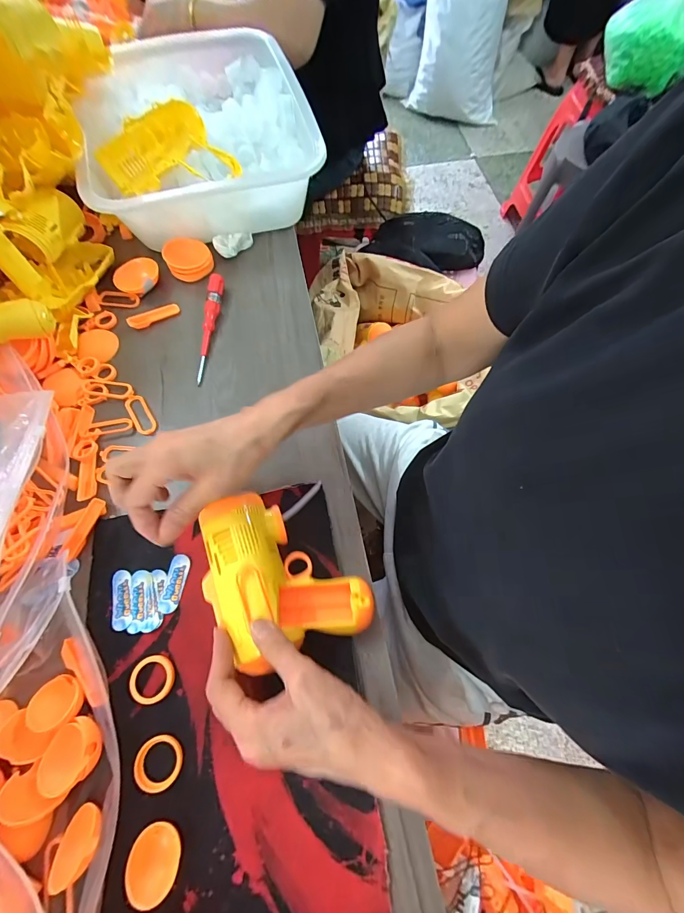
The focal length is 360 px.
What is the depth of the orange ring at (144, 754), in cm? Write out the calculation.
Edges: (159, 734), (158, 794)
True size ~ 4.7 cm
Size in the image = sqrt((159 - 158)**2 + (794 - 734)**2) = 60 px
Depth = focal length * true size / size in the image = 360 * 4.7 / 60 = 28.2 cm
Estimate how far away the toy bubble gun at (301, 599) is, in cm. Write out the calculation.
Edges: (230, 496), (298, 647)
True size ~ 14.1 cm
Size in the image = sqrt((298 - 230)**2 + (647 - 496)**2) = 166 px
Depth = focal length * true size / size in the image = 360 * 14.1 / 166 = 30.6 cm
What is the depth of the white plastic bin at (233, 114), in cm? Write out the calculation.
Edges: (83, 147), (325, 147)
True size ~ 35.5 cm
Size in the image = 325 - 83 = 242 px
Depth = focal length * true size / size in the image = 360 * 35.5 / 242 = 52.8 cm
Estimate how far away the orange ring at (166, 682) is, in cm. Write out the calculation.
Edges: (152, 654), (152, 705)
True size ~ 4.3 cm
Size in the image = 705 - 654 = 51 px
Depth = focal length * true size / size in the image = 360 * 4.3 / 51 = 30.4 cm
